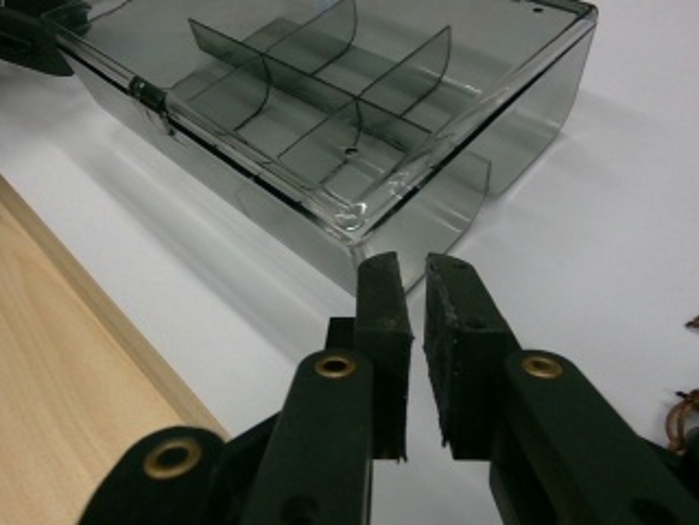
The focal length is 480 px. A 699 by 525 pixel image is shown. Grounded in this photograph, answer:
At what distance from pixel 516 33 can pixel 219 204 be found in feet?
0.448

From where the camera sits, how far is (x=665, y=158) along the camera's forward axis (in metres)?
0.176

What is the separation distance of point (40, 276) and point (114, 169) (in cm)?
5.9

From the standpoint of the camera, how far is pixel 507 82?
0.471 ft

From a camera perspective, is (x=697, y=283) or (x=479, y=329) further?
(x=697, y=283)

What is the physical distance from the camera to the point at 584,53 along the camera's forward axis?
0.535 feet

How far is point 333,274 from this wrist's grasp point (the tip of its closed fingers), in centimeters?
4.9

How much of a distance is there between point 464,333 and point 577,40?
133mm

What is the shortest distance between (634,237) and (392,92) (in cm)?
10.9

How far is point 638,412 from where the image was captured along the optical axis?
12.7cm

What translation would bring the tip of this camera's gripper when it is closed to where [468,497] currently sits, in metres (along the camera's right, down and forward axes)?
(0.017, 0.055, 0.010)

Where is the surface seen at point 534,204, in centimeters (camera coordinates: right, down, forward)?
(6.9, -2.2, 17.4)

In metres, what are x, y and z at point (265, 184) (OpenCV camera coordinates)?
(-0.024, -0.022, 0.137)

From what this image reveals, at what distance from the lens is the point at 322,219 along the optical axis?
0.409 ft

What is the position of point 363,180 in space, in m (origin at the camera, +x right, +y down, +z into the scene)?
(0.006, -0.033, 0.189)

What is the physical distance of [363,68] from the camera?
23.8 centimetres

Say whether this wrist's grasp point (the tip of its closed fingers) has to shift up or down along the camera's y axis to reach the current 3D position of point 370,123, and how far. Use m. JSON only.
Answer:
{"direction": "up", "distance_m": 0.060}

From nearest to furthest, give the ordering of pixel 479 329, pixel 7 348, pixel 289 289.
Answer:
pixel 479 329, pixel 289 289, pixel 7 348

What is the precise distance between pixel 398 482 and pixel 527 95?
12.1 cm

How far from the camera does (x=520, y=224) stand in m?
0.170

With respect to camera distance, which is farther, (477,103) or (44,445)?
(44,445)

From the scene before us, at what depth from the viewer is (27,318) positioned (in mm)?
209

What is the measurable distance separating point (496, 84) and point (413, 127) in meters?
0.033

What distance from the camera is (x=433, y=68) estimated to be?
0.210 meters

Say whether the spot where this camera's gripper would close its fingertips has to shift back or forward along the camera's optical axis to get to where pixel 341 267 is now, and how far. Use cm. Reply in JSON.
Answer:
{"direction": "forward", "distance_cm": 2.9}

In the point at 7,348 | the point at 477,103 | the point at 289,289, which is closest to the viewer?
the point at 477,103

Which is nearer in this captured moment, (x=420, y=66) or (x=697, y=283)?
(x=697, y=283)
